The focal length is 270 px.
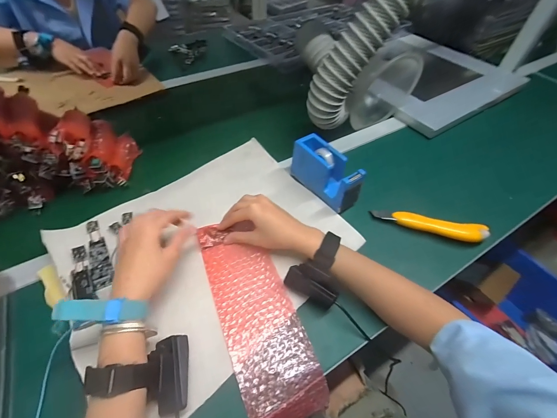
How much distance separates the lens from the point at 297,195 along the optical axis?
0.493m

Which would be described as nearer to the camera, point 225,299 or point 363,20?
point 225,299

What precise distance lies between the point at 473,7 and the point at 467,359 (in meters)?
1.100

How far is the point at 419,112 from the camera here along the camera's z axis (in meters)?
0.628

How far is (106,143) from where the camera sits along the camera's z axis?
0.480 m

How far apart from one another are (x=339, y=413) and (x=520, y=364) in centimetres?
34.4

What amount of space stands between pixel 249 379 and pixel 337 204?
0.905ft

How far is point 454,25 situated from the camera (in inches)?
36.36

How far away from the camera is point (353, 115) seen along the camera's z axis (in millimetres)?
596

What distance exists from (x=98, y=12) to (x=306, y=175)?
37.05 inches

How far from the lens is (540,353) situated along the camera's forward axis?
98.5cm

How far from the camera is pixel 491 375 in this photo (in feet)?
0.781

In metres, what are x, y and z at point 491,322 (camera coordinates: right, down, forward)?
(0.833, 0.443, 1.041)

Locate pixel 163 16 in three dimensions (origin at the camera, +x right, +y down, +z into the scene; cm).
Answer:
(-92.1, -154.0, 213.3)

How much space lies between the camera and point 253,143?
1.786 feet

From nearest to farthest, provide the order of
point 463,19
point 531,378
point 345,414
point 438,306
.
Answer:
point 531,378 < point 438,306 < point 345,414 < point 463,19

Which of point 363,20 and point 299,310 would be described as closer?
point 299,310

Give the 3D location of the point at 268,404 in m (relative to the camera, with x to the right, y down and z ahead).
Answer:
(-0.011, 0.214, 0.291)

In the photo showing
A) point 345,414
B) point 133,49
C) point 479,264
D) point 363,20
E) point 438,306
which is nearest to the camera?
point 438,306

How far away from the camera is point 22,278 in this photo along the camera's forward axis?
0.382 metres

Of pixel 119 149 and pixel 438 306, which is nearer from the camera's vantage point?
pixel 438 306

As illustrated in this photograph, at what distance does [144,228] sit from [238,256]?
0.453 feet

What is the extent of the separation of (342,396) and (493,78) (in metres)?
0.866
